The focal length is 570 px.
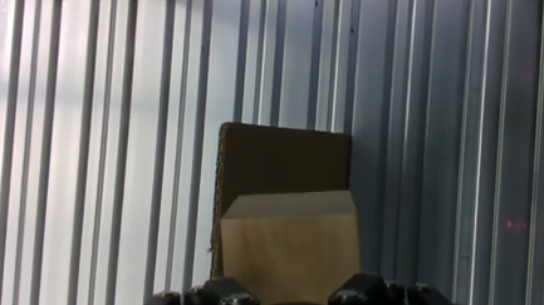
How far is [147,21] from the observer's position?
61.5cm

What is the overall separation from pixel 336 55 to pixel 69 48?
11.25 inches

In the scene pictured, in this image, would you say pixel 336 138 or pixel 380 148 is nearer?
pixel 336 138

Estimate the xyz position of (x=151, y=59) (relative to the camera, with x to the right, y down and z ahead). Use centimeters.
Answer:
(-13.0, -10.0, 61.6)

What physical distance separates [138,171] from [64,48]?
6.06 inches

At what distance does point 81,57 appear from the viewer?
619 mm

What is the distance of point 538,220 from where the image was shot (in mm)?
600

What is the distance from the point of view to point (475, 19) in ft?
1.96

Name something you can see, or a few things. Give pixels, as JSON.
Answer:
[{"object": "block", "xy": [288, 239]}]

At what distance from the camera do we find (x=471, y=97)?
60.1 centimetres

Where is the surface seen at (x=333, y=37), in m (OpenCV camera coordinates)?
(0.067, -0.125, 0.606)

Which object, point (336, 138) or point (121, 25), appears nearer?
point (336, 138)

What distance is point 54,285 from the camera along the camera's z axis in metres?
0.63

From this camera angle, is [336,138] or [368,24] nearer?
[336,138]

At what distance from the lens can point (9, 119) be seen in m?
0.62

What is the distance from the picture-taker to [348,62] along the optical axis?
606 mm

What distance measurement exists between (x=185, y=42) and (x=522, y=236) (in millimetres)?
418

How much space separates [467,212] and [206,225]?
0.28 m
